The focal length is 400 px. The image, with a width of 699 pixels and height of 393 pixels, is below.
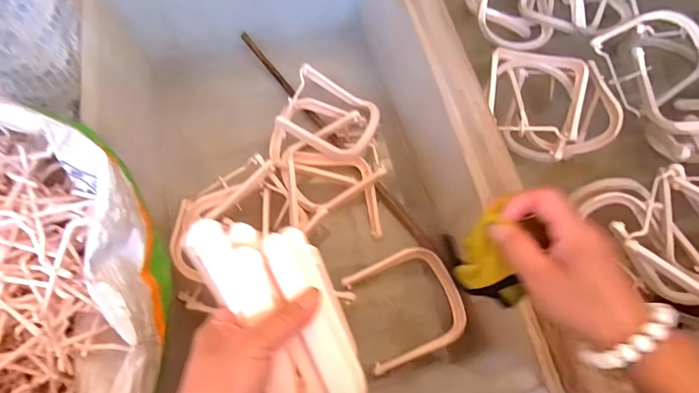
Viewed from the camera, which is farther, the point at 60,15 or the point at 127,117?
the point at 127,117

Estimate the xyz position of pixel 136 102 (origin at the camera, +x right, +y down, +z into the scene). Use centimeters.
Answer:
(-40.8, -17.9, 76.8)

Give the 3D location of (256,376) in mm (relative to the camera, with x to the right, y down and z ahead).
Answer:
(-59, 115, 256)

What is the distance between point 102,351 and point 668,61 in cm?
110.8

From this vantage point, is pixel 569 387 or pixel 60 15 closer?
pixel 569 387

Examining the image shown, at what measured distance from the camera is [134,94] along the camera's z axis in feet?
2.515

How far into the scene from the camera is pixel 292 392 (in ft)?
0.977

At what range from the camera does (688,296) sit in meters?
0.590

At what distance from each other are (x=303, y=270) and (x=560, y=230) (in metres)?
0.195

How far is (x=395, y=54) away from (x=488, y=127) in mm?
313

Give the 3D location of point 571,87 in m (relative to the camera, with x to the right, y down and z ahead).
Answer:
(0.411, -0.201, 0.743)

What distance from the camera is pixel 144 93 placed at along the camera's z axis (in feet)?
2.616

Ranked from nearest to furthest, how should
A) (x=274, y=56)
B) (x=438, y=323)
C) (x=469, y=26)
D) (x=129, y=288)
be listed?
(x=129, y=288) → (x=438, y=323) → (x=469, y=26) → (x=274, y=56)

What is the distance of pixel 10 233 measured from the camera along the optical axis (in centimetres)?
45.4

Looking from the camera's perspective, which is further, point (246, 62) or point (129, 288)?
point (246, 62)

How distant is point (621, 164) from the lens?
749 millimetres

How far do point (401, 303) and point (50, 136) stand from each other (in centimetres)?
57.7

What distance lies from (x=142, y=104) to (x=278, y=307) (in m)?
0.660

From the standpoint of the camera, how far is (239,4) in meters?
0.889

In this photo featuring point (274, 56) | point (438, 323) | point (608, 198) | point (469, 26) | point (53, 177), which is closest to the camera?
point (53, 177)

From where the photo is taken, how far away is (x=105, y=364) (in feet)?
1.549

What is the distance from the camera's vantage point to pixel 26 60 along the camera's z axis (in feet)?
1.949

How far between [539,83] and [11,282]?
0.889m
